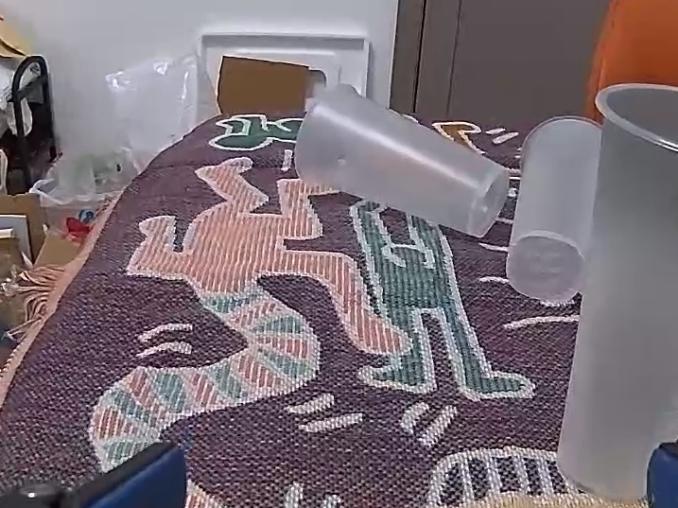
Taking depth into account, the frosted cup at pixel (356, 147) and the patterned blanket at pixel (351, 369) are 8 in apart.
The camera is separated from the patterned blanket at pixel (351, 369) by 15 in.
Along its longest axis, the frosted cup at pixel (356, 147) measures 6 in.
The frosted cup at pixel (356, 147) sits 20 in from the camera.
